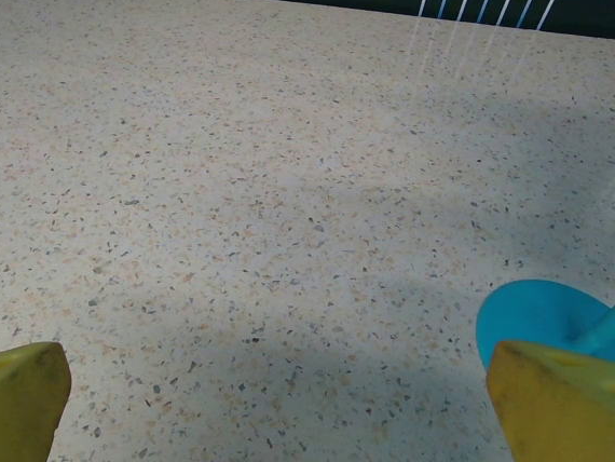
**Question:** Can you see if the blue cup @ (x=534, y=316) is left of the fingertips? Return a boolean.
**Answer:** false

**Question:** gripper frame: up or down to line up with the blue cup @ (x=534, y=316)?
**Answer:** down

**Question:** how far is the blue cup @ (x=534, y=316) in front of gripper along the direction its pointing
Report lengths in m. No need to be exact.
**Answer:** about 0.08 metres

